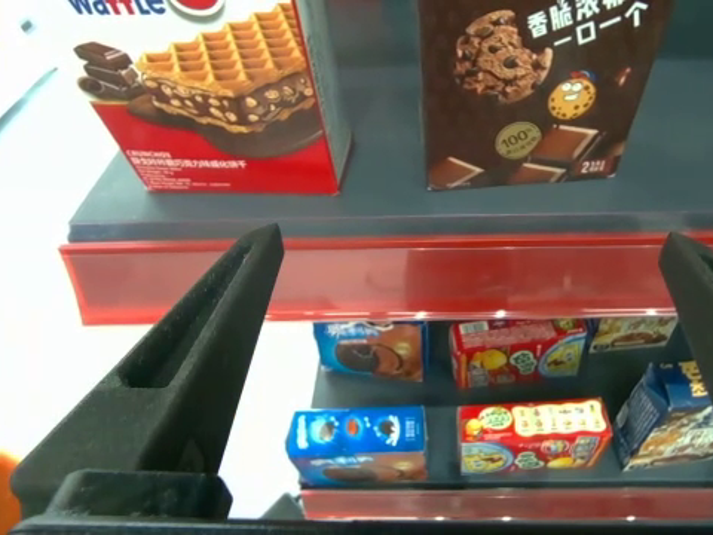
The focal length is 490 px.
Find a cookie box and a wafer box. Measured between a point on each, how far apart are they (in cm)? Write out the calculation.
Cookie box: at (542, 82), depth ~ 17.2 cm
Wafer box: at (211, 89), depth ~ 18.2 cm
Difference in the image plane ~ 12.2 cm
Depth difference = 18.2 - 17.2 = 1.0 cm
Straight-line distance = sqrt(difference in the image plane**2 + depth difference**2) = sqrt(12.2**2 + 1.0**2) = 12.2 cm
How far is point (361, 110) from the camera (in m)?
0.26
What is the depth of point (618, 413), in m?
0.52
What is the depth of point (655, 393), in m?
0.41
